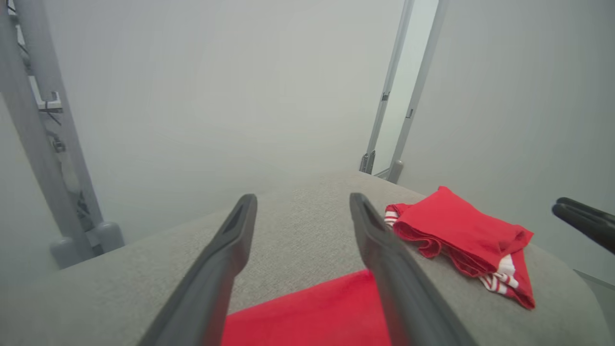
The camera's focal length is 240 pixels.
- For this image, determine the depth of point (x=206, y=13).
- It's about 45.3 cm away.
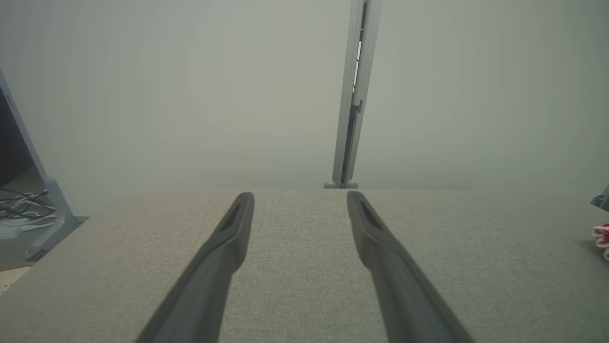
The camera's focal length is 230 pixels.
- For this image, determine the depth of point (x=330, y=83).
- It's about 64.3 cm away.
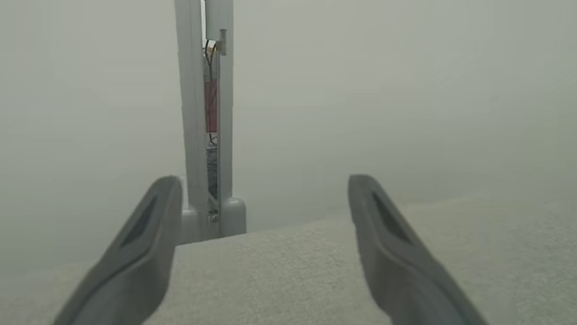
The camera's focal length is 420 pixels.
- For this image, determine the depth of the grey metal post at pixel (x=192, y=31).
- It's about 51.7 cm away.
